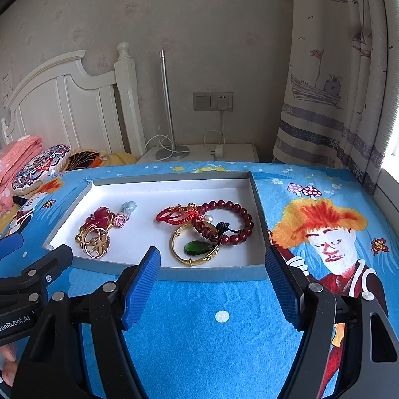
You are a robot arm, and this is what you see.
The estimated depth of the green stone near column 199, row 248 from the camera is 20.6 cm.
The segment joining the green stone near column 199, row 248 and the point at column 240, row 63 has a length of 77.1 cm.
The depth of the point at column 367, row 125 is 23.6 cm.
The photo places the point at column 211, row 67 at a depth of 66.0 cm.
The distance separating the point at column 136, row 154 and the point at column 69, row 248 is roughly 83.3 cm.
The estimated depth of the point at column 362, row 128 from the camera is 25.8 cm.
